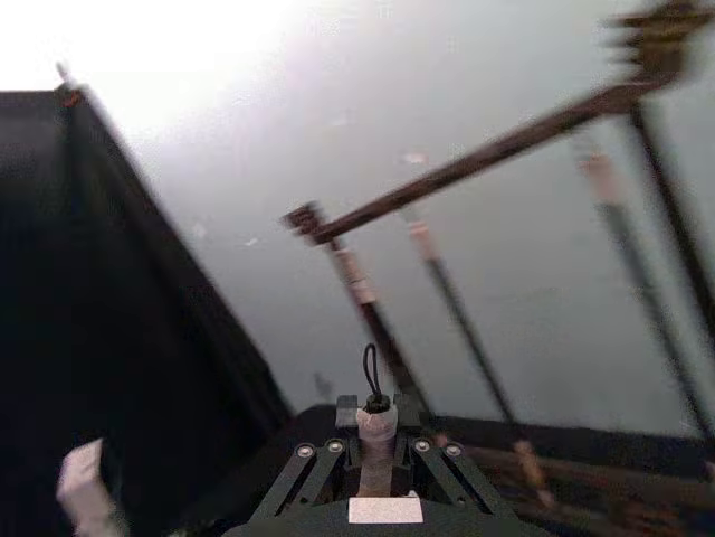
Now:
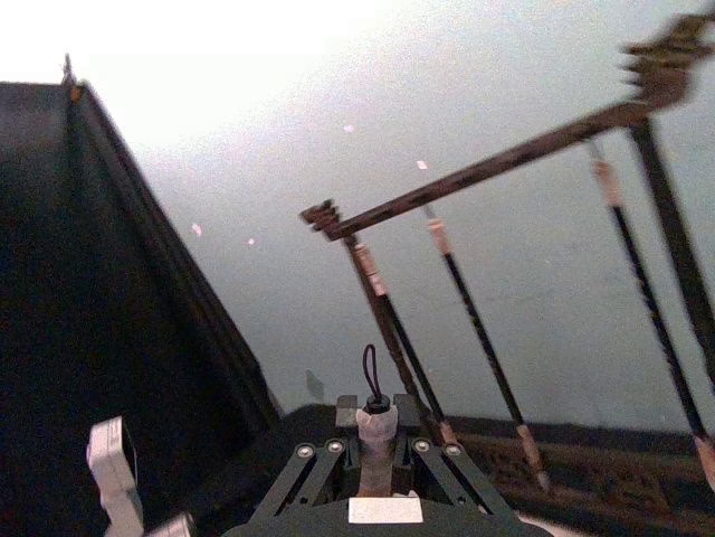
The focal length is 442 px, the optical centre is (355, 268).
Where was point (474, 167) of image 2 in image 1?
[453, 164]
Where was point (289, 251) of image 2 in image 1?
[288, 251]
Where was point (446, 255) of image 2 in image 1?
[430, 260]
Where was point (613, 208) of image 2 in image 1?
[608, 206]
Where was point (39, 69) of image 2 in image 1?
[34, 77]
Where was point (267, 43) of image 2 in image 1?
[251, 37]
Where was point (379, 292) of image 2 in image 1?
[366, 299]
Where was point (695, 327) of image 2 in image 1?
[706, 339]
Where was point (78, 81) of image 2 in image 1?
[75, 86]
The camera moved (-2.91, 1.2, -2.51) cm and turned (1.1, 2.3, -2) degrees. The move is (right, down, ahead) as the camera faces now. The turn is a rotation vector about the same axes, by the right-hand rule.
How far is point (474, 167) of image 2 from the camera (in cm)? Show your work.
In image 1: (453, 164)
Lens distortion: small
With the camera's turn undone = (453, 164) rotated by (-1.1, -2.3, 2) degrees = (438, 177)
Shift in x = 438 - 474 = -36 px
Pixels from centre = 438 - 355 = 83 px
Depth = (focal length × move right - pixels from centre × move ahead) / shift = (442 × (-2.91) - 83 × (-2.51)) / (-36) = (-1286.22 - (-208.33)) / (-36) = -1077.89 / (-36) = 29.9 cm
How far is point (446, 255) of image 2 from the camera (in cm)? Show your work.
In image 1: (430, 260)
Lens distortion: small
With the camera's turn undone = (430, 260) rotated by (-1.1, -2.3, 2) degrees = (412, 271)
Shift in x = 412 - 446 = -34 px
Pixels from centre = 412 - 355 = 57 px
Depth = (focal length × move right - pixels from centre × move ahead) / shift = (442 × (-2.91) - 57 × (-2.51)) / (-34) = (-1286.22 - (-143.07)) / (-34) = -1143.15 / (-34) = 33.6 cm
